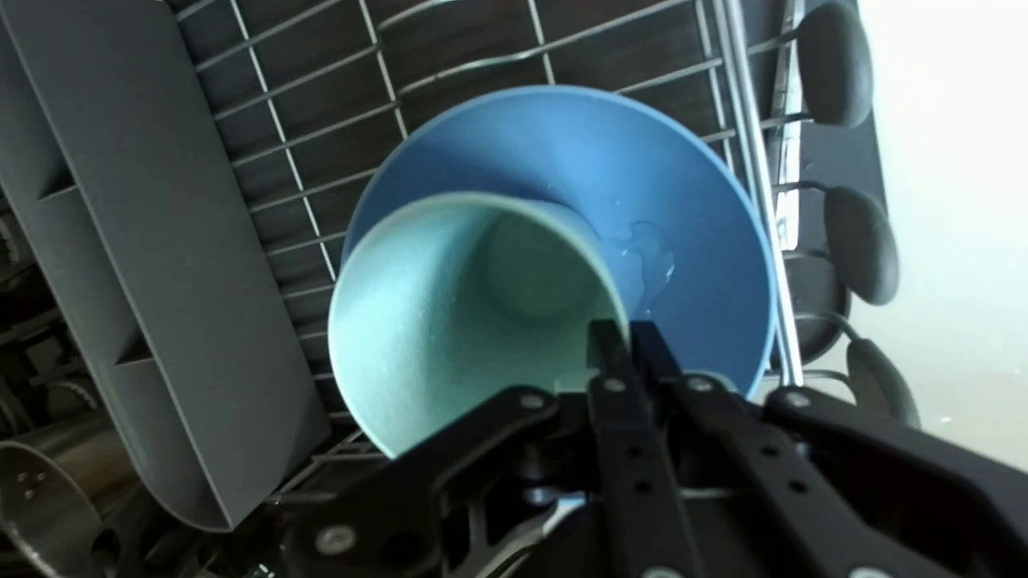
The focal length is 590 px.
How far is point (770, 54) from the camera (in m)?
0.267
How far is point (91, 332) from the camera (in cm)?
32.4
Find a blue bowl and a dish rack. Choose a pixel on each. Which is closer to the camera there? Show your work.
Blue bowl: pixel (565, 145), depth ≈ 23.3 cm
Dish rack: pixel (244, 101), depth ≈ 36.0 cm
Comparison: 23.3 < 36.0
Answer: blue bowl
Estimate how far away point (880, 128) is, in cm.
28.1
